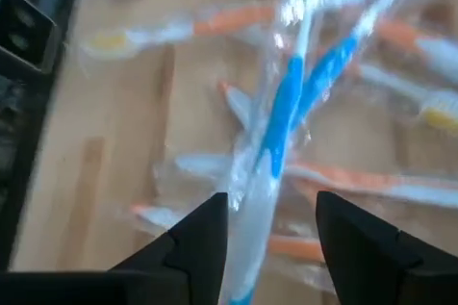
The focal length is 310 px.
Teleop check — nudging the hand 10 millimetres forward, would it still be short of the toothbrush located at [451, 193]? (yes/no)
Yes
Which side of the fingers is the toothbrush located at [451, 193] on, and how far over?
Right: 77 millimetres
